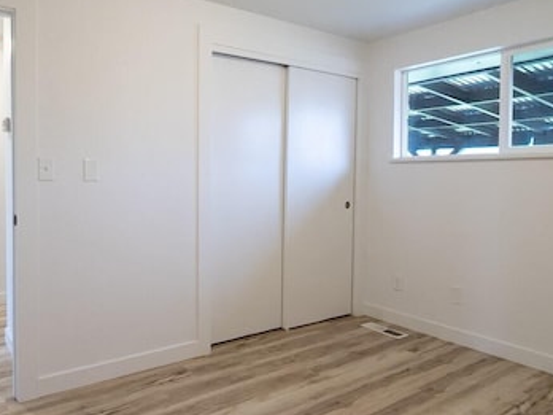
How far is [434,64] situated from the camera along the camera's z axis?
3324 mm

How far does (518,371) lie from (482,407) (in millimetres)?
643

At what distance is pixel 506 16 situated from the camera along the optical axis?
2.92 metres

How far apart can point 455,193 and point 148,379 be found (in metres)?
2.39

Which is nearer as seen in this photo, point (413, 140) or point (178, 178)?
point (178, 178)

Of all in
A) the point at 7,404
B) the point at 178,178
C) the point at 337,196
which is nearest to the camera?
the point at 7,404

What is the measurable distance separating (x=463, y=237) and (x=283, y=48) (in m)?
1.82

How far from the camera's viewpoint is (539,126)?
117 inches

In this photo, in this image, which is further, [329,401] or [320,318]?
[320,318]

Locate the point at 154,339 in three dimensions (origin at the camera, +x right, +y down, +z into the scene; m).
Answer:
(-0.76, 0.80, 2.46)

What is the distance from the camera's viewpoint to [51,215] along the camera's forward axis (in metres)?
1.99

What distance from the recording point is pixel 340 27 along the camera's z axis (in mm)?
3218

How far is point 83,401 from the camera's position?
201 centimetres

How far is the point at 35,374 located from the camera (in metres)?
1.98

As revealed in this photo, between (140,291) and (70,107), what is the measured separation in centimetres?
113

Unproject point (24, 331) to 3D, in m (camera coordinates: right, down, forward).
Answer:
(-1.29, 0.63, 1.93)

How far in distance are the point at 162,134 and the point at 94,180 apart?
0.50 m

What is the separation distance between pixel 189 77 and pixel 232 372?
1798 mm

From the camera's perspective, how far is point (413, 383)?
8.40ft

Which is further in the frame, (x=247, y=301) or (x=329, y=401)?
(x=247, y=301)

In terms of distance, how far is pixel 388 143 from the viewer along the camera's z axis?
3.56m

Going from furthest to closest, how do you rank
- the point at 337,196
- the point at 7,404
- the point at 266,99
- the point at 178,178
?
the point at 337,196, the point at 266,99, the point at 178,178, the point at 7,404

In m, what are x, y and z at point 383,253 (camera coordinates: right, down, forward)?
(0.81, 0.36, 3.65)
